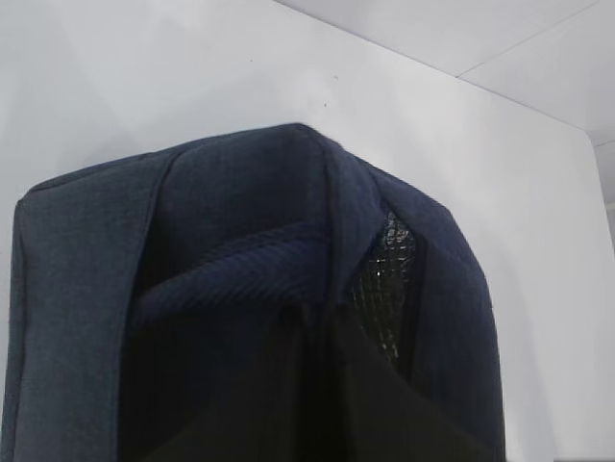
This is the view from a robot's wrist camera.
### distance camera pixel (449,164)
20.6 in

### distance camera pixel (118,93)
12.6 in

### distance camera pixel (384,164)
18.1 in

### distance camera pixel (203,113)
14.0 in

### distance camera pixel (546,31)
19.4 in

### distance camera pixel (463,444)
2.6 in

